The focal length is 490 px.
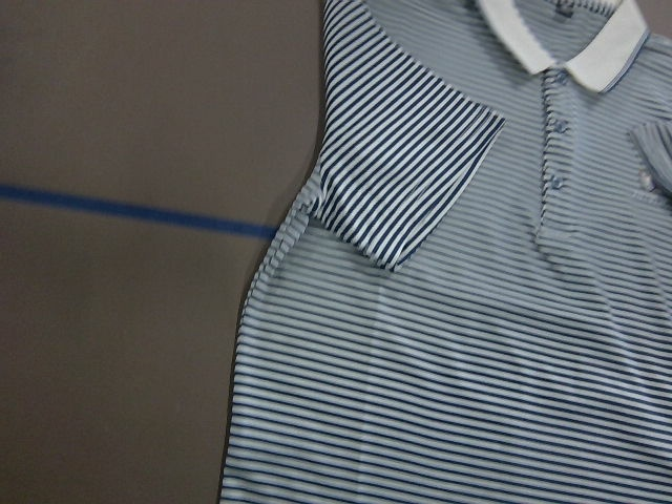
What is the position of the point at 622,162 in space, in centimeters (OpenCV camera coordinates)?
(24.5, -8.0, 41.9)

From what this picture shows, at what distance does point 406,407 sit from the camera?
324 mm

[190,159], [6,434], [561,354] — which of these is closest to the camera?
[6,434]

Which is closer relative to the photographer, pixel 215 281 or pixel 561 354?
pixel 215 281

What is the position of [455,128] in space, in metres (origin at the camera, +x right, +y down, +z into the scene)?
(0.093, -0.099, 0.382)

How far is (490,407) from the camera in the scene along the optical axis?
335 millimetres

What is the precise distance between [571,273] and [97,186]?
34.5cm

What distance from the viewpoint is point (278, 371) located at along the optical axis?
0.312m

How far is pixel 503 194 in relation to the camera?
379mm

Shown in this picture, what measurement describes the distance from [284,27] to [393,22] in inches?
3.61

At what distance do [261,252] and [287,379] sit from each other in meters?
0.085

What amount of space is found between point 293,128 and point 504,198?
170 mm

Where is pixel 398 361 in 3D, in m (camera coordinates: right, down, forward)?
(0.042, 0.072, 0.330)

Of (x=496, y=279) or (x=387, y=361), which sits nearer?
(x=387, y=361)

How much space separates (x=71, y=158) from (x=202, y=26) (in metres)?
0.135

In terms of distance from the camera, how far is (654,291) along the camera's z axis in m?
0.388

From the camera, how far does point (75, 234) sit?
0.998 feet

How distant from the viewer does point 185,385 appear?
29.9 centimetres

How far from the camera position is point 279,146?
350mm

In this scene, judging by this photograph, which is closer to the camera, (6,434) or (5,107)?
(6,434)

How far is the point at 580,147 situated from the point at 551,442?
0.780ft

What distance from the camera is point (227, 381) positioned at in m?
0.305

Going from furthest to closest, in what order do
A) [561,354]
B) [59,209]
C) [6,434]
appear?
[561,354]
[59,209]
[6,434]
